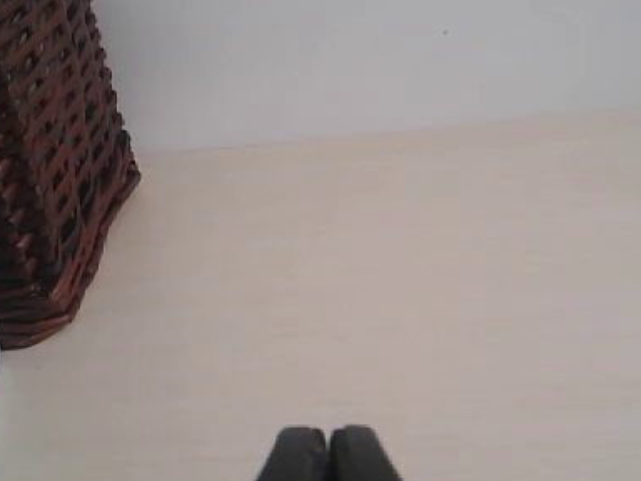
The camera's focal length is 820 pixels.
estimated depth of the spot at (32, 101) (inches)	18
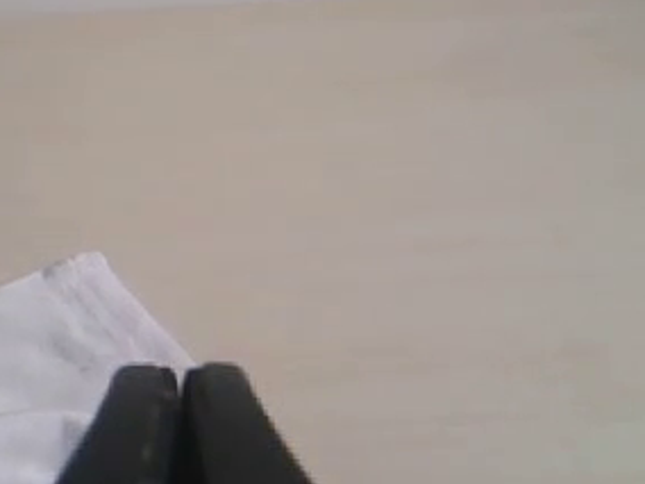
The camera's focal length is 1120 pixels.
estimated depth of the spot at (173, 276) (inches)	18
